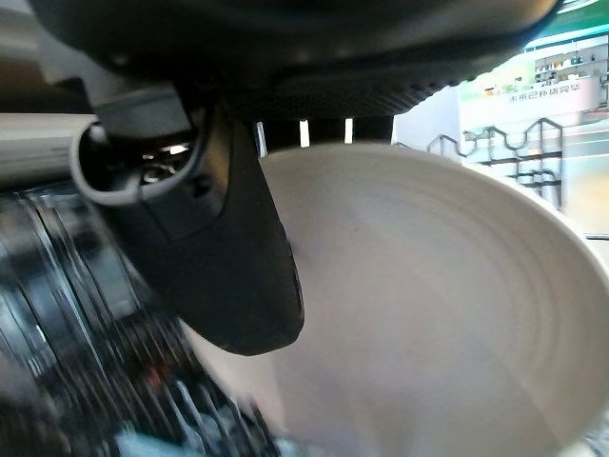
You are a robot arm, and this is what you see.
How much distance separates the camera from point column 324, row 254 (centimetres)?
Estimated at 12.1cm.
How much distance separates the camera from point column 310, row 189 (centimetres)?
Estimated at 10.4cm.
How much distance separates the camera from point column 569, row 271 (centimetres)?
Estimated at 8.5cm.
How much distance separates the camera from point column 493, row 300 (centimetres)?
Estimated at 10.4cm.
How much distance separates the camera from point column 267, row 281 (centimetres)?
Estimated at 7.0cm.
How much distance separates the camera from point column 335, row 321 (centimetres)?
Estimated at 13.2cm.
